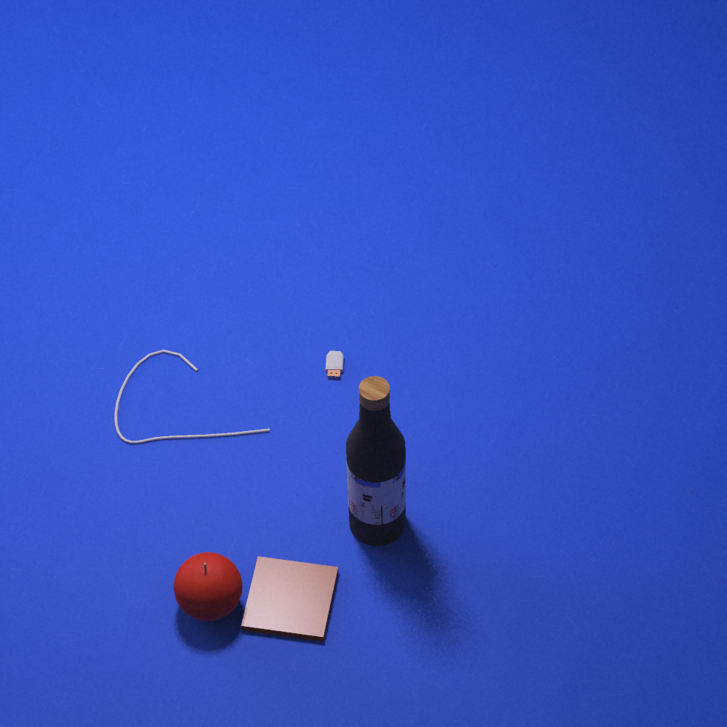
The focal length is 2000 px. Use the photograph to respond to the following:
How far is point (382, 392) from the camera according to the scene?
1.929 metres

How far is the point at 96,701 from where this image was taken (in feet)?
6.512

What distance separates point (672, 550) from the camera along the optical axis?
6.837 ft

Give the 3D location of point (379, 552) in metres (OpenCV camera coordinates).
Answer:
(0.016, 0.198, 2.089)

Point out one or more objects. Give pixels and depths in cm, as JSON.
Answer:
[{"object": "tile", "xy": [290, 598], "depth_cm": 204.6}]

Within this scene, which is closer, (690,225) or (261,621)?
(261,621)

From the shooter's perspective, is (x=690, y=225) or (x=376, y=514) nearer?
(x=376, y=514)

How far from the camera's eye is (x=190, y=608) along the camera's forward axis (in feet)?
6.578

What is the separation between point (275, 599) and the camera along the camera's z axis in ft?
6.712

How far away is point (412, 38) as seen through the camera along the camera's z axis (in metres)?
2.585

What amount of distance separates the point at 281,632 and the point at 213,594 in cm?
8.4

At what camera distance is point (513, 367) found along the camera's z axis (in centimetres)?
224.1

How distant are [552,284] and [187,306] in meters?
0.424

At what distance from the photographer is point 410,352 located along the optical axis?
225.7 cm

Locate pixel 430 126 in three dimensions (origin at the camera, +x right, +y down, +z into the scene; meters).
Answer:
(0.083, -0.294, 2.482)

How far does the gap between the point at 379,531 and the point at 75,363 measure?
0.425 metres

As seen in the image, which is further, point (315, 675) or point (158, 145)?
point (158, 145)

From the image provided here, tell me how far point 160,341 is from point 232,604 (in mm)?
388
